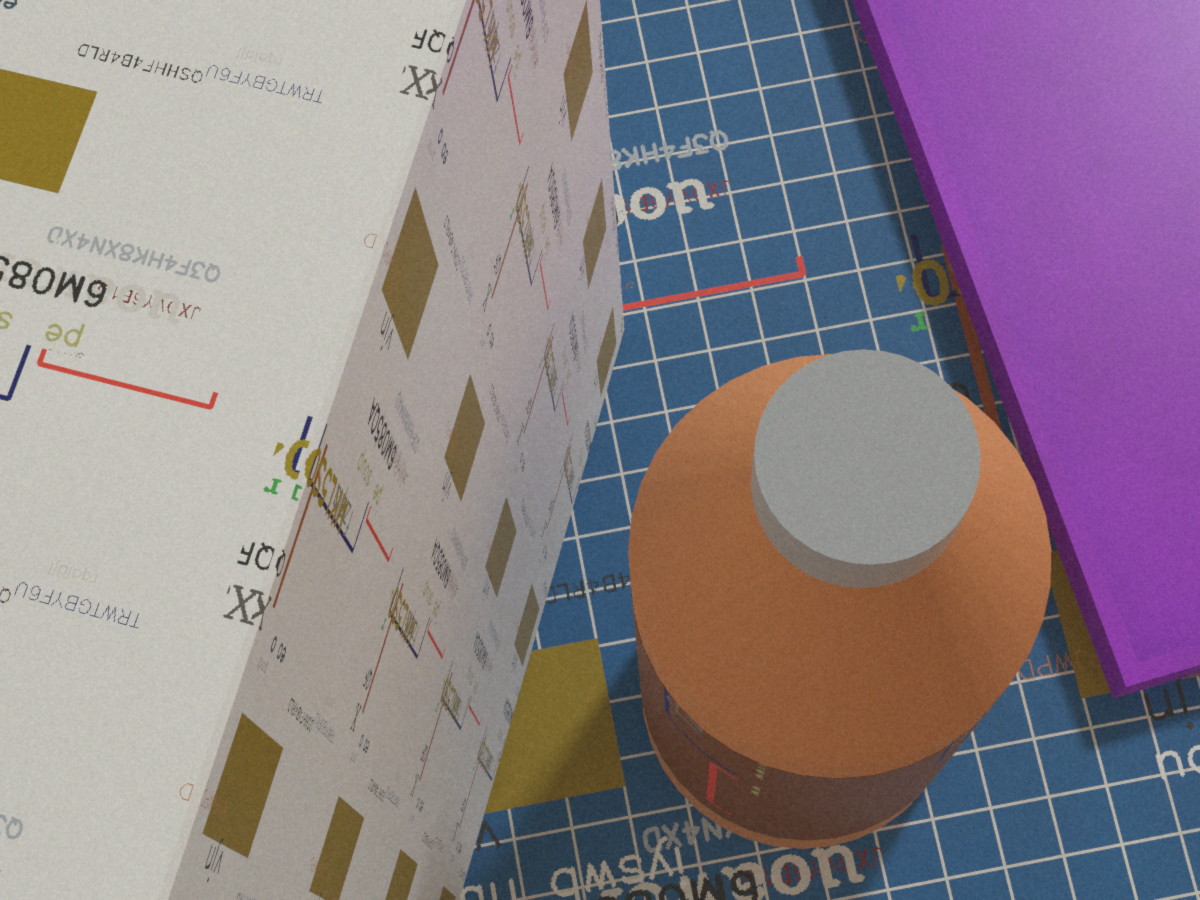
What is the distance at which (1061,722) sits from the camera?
16.53 inches

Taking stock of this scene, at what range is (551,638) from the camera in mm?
429

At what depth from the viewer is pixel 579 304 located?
372 millimetres

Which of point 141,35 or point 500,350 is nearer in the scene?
point 141,35

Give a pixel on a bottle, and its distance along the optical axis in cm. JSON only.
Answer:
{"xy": [829, 592], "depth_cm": 28.2}

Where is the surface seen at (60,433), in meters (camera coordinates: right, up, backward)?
(-0.057, 0.002, -0.213)

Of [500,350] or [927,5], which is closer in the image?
[500,350]

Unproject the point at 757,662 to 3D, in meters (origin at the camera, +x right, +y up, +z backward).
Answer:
(0.023, -0.031, -0.296)

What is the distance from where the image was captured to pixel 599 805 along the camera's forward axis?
41.8 centimetres

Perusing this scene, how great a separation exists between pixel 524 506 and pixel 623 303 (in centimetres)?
9.7

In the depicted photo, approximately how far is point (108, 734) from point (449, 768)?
6.20 inches

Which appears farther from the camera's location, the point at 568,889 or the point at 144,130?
the point at 568,889

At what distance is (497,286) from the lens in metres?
0.289

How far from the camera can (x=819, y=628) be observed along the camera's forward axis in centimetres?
28.7

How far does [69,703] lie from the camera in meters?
0.204

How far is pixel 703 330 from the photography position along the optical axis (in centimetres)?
44.9

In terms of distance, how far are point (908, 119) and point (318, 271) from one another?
0.857 feet

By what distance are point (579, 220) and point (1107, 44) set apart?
17.6 centimetres
